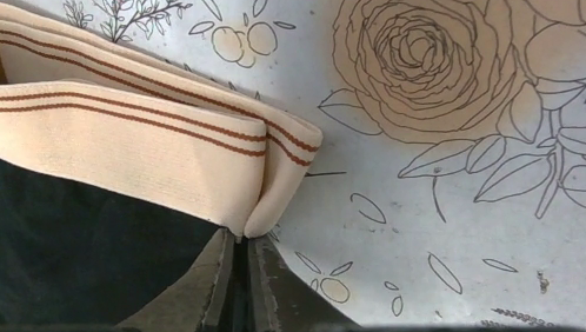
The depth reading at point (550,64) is 3.8 inches.
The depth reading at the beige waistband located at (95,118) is 5.7 inches.
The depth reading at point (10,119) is 5.9 inches.
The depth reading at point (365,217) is 5.2 inches.
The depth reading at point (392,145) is 4.7 inches.
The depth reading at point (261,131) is 5.0 inches.
